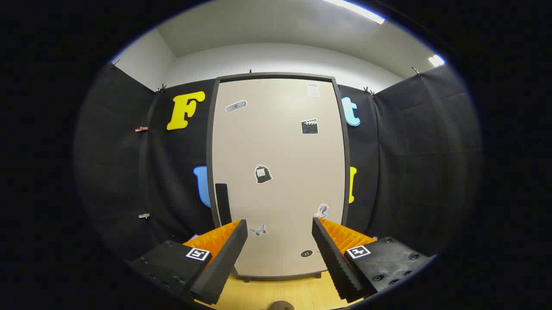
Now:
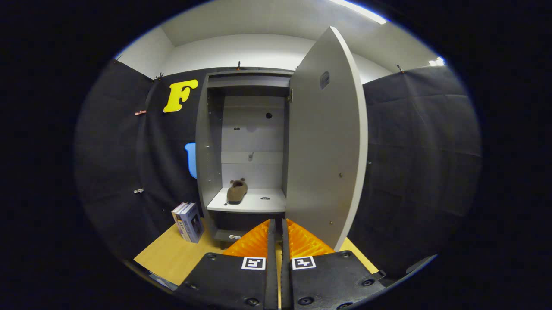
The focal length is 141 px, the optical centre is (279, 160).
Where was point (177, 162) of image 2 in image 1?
[185, 187]
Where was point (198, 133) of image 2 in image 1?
[208, 152]
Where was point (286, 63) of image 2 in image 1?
[299, 70]
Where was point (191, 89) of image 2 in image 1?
[198, 103]
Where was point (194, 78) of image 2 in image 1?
[201, 89]
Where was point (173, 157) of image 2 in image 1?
[181, 182]
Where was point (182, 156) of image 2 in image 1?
[191, 181]
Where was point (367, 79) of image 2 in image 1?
[380, 85]
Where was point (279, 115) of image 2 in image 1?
hidden
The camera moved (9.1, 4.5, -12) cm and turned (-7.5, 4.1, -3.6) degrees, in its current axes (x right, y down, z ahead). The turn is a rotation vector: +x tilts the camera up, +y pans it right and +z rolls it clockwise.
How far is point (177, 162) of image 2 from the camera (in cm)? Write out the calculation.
Same point in image 1: (185, 187)
Lens distortion: too large to triangulate
Depth by eye ~ 83.6 cm
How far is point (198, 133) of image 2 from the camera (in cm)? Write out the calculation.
Same point in image 1: (208, 152)
Lens distortion: too large to triangulate
Depth by eye ~ 46.3 cm
